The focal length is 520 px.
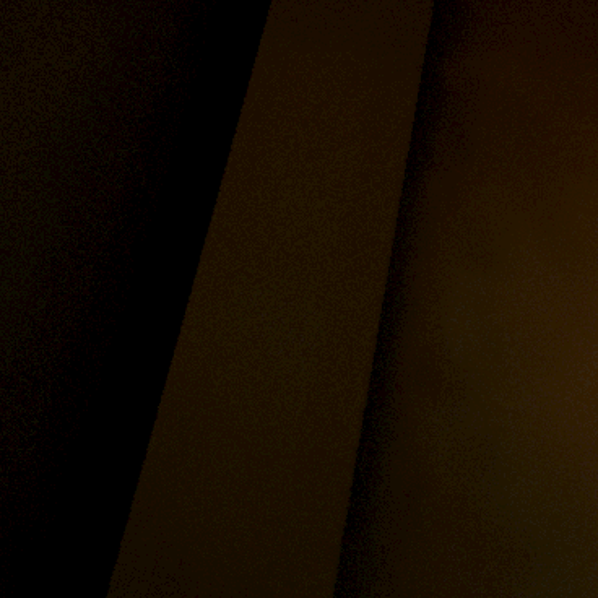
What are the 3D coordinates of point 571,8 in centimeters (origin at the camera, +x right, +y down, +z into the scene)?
(63, -68, 119)

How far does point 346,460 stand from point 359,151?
463mm

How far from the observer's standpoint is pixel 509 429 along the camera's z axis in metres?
1.01

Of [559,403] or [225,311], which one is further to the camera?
[559,403]

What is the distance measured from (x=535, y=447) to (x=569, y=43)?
0.88 m

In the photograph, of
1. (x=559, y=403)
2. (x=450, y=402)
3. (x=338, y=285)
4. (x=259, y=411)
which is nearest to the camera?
(x=259, y=411)

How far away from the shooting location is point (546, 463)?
1.04 metres

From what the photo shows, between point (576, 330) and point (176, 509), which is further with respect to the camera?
point (576, 330)

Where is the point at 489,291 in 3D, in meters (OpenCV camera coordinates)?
(0.35, -0.02, 1.01)

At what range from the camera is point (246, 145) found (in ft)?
2.40

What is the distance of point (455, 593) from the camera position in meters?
0.93

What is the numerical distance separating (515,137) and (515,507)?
69 cm

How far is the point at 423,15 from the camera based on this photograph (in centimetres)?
91

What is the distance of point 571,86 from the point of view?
3.83 feet

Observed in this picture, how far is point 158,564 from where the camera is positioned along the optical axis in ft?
2.15

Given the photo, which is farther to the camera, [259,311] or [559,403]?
[559,403]

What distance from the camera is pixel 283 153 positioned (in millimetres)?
759

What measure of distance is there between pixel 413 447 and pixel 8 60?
33.0 inches

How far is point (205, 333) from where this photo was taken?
0.69 meters

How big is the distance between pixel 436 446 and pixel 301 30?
2.34 feet

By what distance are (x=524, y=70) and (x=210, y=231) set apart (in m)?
0.82

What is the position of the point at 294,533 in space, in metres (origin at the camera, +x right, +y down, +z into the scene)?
(-0.01, 0.30, 0.74)

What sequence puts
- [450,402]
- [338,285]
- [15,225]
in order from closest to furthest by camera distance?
[15,225], [338,285], [450,402]
